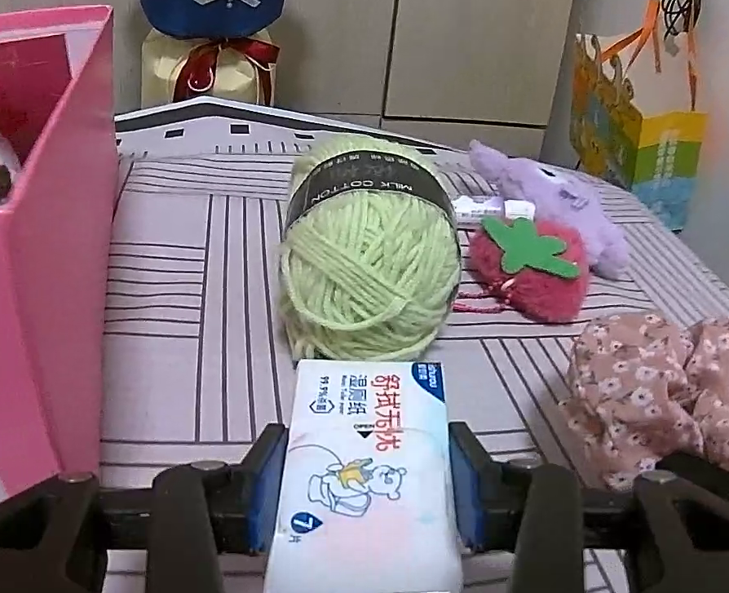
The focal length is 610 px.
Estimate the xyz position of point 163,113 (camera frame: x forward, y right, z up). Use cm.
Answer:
(50.9, -18.0, 16.4)

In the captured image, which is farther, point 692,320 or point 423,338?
point 692,320

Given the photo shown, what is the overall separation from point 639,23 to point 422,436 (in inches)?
38.32

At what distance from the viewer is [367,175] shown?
0.240 metres

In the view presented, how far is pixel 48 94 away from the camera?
9.26 inches

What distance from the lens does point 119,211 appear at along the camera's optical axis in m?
0.329

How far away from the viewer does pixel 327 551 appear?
117 mm

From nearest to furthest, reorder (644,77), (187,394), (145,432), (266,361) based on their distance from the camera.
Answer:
(145,432)
(187,394)
(266,361)
(644,77)

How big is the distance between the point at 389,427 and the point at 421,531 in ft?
0.104

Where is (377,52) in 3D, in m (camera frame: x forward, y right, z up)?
(1.006, 0.024, 0.426)

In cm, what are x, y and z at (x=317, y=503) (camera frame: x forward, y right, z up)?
(12.9, -1.0, -4.6)

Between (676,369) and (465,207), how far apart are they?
192 mm

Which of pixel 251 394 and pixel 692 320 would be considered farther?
pixel 692 320

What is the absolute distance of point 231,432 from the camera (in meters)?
0.211

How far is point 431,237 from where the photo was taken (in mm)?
226

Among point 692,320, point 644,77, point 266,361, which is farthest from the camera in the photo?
point 644,77

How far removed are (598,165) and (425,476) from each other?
82.2cm

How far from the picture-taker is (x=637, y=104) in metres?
0.674

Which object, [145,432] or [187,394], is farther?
[187,394]

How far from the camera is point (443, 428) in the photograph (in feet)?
0.486

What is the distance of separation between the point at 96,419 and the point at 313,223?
0.346 feet

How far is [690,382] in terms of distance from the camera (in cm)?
17.4

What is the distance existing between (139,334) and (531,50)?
1.036m
